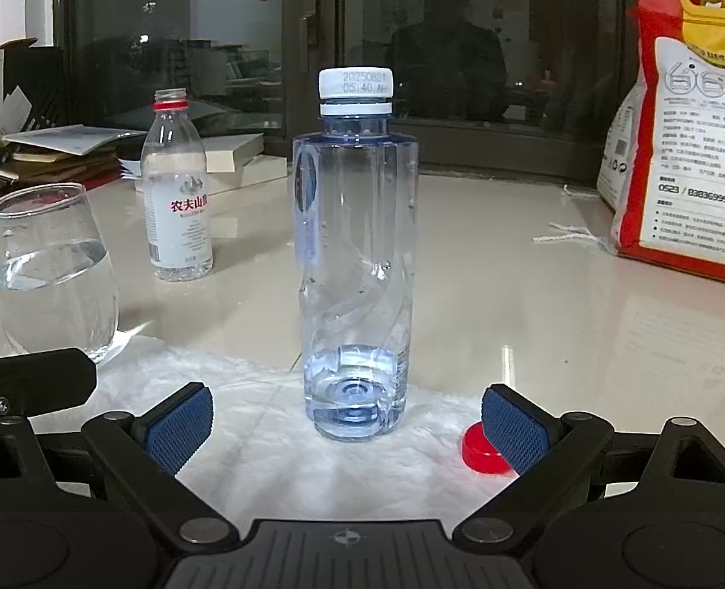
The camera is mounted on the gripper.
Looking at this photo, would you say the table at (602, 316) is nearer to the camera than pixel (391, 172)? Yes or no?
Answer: no
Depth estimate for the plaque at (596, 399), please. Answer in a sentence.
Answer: I'd need a view that shows the plaque, and this one doesn't.
